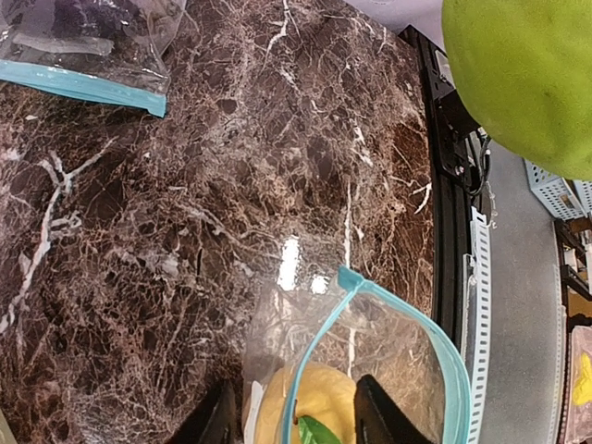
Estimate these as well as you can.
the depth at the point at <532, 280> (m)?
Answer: 0.424 meters from the camera.
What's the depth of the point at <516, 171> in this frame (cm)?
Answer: Approximately 50.4 centimeters.
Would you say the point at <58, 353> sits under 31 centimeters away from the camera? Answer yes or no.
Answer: Yes
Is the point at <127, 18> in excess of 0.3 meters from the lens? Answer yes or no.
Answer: No
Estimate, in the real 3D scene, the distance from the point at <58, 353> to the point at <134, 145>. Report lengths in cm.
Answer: approx 14.4 centimeters
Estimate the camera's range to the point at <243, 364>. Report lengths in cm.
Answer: It's 19.2 centimeters away.
